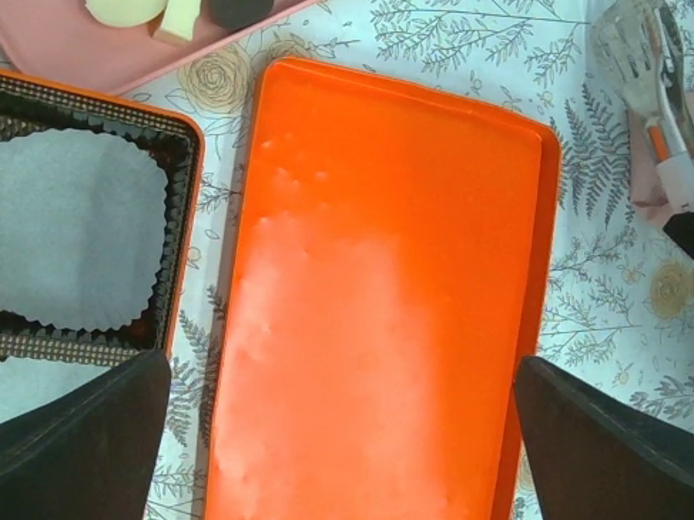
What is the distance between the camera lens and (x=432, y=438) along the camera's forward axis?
0.39 metres

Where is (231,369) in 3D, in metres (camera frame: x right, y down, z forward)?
(-0.063, 0.060, 0.332)

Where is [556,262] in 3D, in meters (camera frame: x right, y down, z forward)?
(0.145, 0.002, 0.422)

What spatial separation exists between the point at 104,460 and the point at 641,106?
428 millimetres

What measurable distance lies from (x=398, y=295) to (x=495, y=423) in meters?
0.12

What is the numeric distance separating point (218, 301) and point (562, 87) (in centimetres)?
26.9

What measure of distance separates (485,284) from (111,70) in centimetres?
24.9

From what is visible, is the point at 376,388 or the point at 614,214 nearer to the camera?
the point at 376,388

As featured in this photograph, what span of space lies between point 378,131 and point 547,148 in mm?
122

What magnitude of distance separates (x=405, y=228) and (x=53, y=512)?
0.30 m

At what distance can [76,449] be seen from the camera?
96 millimetres

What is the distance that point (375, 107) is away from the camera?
0.36 m

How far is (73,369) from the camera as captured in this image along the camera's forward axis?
0.931 ft

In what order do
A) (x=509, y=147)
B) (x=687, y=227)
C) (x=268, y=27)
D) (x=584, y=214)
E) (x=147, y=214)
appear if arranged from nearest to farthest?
(x=147, y=214) → (x=268, y=27) → (x=687, y=227) → (x=509, y=147) → (x=584, y=214)

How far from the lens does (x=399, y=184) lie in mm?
368

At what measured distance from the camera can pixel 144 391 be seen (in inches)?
5.08

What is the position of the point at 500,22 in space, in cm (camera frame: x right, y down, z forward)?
(9.8, -15.1, 39.3)

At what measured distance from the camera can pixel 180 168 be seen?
289 mm

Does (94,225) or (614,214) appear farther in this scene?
(614,214)

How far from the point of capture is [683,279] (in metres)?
0.47

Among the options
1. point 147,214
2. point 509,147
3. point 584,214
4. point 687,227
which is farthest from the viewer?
point 584,214

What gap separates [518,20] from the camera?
39.9cm

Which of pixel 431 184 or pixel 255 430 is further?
pixel 431 184
